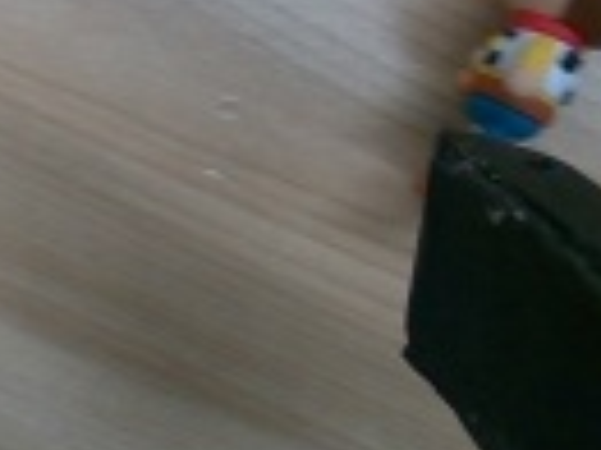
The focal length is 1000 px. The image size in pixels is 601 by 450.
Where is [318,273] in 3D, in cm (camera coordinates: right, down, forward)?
(0.2, 0.6, 14.2)

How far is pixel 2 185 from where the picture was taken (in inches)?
5.15

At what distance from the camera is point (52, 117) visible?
0.13m

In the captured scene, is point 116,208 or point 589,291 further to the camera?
point 116,208

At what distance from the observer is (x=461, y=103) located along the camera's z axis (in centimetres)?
14.4

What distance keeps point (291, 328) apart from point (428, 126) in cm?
3.4

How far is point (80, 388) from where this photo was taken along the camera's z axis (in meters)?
0.13

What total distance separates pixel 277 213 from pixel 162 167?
0.055ft

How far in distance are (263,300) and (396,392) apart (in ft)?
0.07

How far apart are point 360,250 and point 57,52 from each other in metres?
0.05

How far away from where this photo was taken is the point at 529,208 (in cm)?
8.9

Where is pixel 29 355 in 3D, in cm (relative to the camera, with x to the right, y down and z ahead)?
(-3.6, 1.8, 13.3)

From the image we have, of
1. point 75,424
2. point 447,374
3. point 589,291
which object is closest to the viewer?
point 589,291

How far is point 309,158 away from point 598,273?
0.07m

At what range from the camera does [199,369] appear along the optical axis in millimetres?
139

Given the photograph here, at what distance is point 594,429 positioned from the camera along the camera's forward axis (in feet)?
0.27

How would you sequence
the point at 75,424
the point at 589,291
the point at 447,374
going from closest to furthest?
the point at 589,291 < the point at 447,374 < the point at 75,424

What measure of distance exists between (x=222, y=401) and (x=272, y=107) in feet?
0.13

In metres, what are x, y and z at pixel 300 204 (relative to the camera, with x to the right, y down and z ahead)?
(-0.001, -0.003, 0.142)

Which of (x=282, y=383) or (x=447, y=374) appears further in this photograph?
(x=282, y=383)

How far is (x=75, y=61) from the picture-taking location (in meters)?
0.13

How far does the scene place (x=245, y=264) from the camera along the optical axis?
0.14 metres
